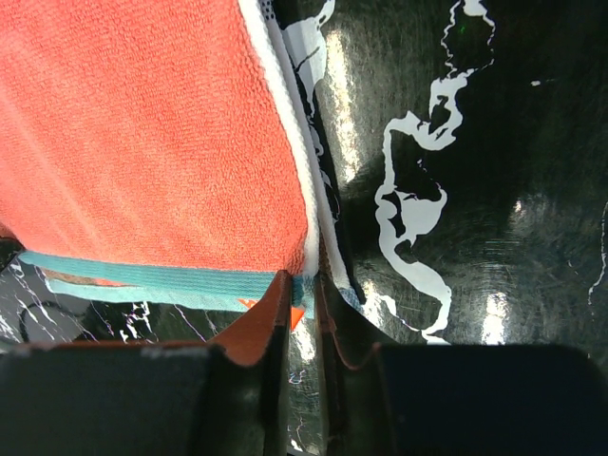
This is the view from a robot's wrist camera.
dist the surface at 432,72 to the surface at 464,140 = 21 millimetres.
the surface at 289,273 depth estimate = 156 millimetres.
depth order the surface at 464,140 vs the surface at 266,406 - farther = The surface at 464,140.
